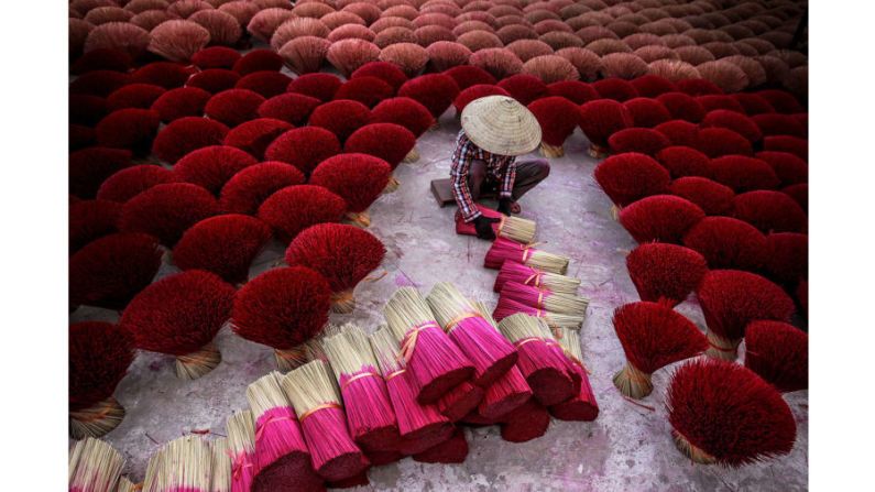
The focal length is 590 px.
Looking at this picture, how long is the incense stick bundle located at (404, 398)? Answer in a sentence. The span of the incense stick bundle located at (404, 398) along its longest direction is 0.42 meters.
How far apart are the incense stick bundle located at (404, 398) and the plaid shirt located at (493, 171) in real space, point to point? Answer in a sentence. Measured in 3D, the distance from the incense stick bundle located at (404, 398) to the plaid shirt located at (493, 171) is 1.55 meters.
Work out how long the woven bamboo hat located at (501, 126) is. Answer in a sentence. Lengthwise, the woven bamboo hat located at (501, 126) comes in at around 0.37 meters.
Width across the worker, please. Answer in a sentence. The width of the worker is 0.48 meters.
